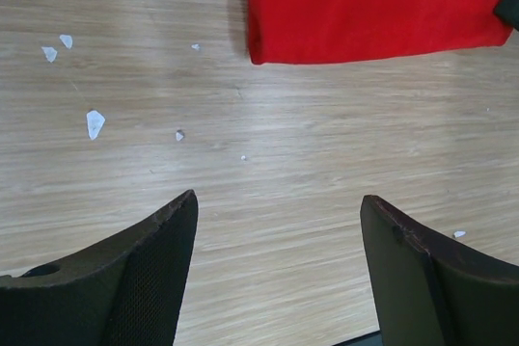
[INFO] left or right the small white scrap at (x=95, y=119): left
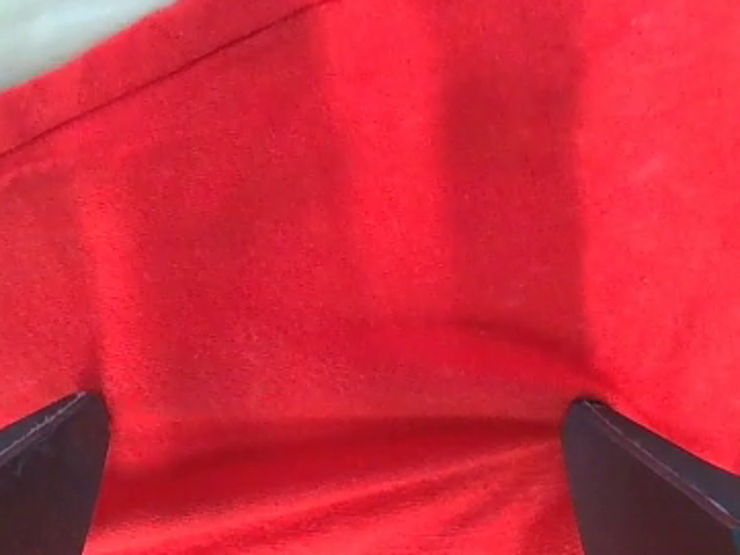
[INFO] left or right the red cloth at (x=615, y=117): right
